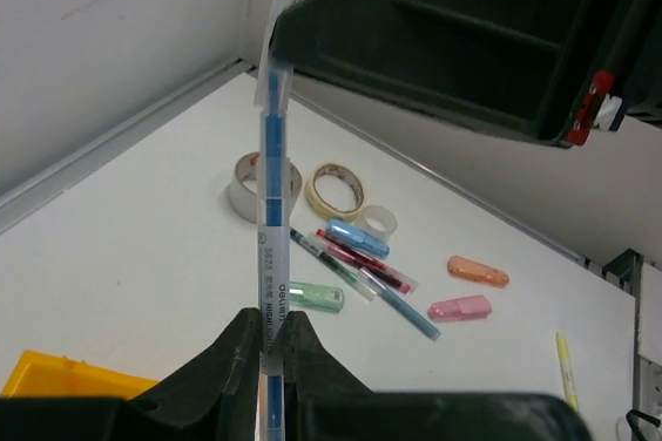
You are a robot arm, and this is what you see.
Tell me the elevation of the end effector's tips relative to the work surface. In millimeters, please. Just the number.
291
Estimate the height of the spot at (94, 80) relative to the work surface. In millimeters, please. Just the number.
57
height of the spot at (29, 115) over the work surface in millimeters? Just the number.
52
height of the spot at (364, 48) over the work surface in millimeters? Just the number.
361
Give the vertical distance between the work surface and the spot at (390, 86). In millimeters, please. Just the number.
355
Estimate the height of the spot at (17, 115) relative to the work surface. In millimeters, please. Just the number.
57
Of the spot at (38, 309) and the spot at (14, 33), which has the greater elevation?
spot at (14, 33)
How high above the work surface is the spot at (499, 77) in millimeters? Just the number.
363
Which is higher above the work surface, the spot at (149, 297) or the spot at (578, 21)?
spot at (578, 21)
